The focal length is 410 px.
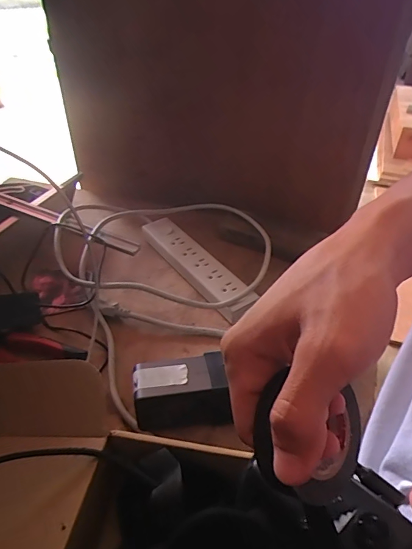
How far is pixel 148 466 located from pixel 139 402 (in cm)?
7.2

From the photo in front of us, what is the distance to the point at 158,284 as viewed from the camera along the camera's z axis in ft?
2.00

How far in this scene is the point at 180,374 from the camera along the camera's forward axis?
1.363 feet

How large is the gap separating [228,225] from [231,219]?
13 millimetres

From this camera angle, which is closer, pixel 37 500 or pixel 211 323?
pixel 37 500

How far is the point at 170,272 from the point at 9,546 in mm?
396

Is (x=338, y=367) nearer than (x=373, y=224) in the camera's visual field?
Yes

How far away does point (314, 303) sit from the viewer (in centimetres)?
18.6

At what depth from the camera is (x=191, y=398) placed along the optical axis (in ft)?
1.32

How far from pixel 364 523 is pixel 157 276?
444 mm

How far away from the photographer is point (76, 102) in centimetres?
66.7

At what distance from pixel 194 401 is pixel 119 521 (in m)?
0.12

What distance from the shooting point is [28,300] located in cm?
51.6

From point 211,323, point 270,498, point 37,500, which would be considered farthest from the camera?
point 211,323

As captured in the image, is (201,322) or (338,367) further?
(201,322)

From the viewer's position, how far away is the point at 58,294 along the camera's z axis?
0.60 m

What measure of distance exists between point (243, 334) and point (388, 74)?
0.57 meters

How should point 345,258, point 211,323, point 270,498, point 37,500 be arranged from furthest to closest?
point 211,323 → point 37,500 → point 270,498 → point 345,258

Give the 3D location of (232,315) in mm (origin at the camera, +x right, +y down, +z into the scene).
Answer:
(34, 53, 531)

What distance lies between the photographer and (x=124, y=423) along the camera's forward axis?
0.44m

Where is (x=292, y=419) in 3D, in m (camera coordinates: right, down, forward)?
(0.035, 0.059, 0.168)

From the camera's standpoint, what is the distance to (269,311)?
19.8 centimetres

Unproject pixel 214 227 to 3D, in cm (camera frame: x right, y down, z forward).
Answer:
(1.4, -7.7, 67.3)
